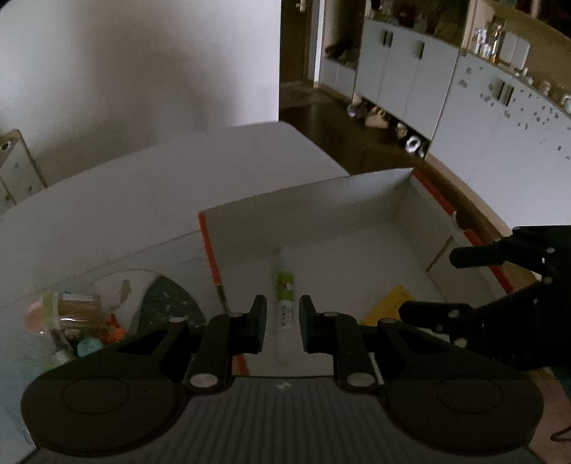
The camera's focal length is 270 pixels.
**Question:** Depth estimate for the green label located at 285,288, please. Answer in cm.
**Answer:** 30.6

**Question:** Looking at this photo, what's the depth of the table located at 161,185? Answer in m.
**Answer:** 0.448

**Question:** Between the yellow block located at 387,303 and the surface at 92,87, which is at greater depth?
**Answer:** surface at 92,87

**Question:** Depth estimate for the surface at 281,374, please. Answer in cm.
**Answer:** 25.7

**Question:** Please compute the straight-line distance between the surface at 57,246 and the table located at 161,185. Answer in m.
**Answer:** 0.234

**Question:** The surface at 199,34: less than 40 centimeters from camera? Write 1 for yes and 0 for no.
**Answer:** 0

